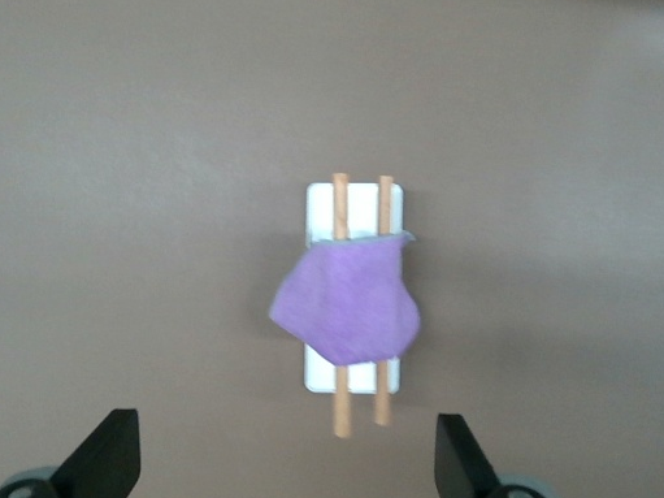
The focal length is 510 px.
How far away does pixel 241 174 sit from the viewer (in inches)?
22.54

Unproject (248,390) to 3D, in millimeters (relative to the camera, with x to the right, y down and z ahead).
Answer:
(-97, 165, 582)

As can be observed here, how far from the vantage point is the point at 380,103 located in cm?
56.9

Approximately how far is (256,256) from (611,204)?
0.405 meters

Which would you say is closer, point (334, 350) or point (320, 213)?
point (334, 350)

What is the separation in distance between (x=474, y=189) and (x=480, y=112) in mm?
86

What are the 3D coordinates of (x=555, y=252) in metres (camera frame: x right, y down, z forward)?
(0.253, 0.004, 0.573)

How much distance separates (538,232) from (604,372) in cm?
17.8

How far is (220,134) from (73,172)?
0.176 metres

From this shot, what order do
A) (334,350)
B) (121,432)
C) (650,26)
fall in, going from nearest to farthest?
1. (121,432)
2. (334,350)
3. (650,26)

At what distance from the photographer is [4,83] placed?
0.569 metres

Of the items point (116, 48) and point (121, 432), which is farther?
point (116, 48)

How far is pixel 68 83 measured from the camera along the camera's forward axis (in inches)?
22.42

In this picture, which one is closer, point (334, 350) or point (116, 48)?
point (334, 350)

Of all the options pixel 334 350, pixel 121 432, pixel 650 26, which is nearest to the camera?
pixel 121 432

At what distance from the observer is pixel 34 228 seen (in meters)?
0.575

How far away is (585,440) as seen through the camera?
57.9 cm

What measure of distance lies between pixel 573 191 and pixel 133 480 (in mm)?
554

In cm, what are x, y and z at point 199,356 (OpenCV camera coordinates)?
(-15.4, 12.5, 58.0)

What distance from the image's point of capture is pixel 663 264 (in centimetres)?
57.3

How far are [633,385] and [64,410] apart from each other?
0.661 meters

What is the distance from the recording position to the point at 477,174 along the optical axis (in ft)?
1.871

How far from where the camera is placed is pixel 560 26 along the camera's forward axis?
0.565 m
